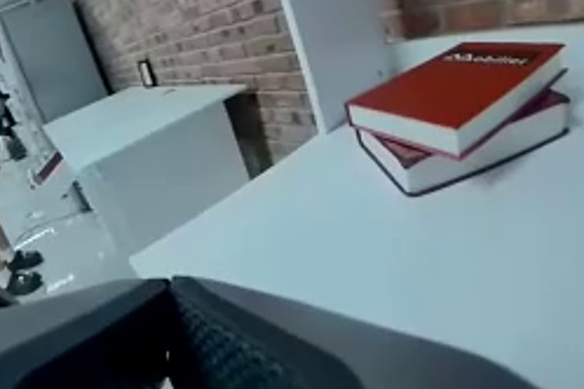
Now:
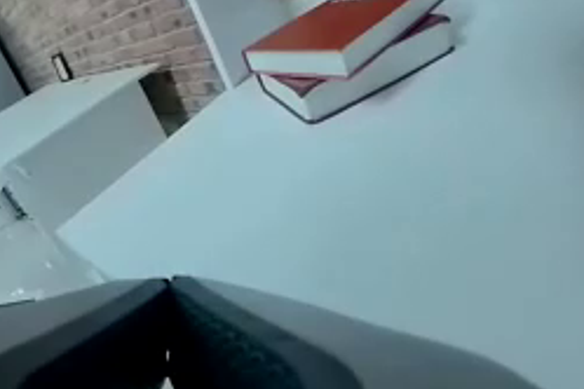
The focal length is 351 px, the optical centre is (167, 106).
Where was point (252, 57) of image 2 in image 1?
[354, 111]
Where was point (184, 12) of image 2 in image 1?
[280, 38]
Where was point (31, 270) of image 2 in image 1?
[86, 261]
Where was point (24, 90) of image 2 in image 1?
[107, 89]
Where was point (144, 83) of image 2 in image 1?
[228, 103]
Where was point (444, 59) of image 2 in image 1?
[556, 142]
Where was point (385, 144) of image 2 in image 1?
[486, 235]
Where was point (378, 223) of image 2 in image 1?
[465, 326]
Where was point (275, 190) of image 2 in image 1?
[363, 265]
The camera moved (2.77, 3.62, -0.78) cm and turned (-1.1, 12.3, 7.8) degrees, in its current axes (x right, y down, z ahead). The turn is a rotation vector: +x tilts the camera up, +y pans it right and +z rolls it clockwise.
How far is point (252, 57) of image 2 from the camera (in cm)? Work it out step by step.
Same point in image 1: (354, 111)
Lens distortion: too large to triangulate
Estimated depth ≈ 46.1 cm
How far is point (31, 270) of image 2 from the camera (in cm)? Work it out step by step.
Same point in image 1: (86, 261)
Lens distortion: too large to triangulate
Estimated depth ≈ 168.8 cm
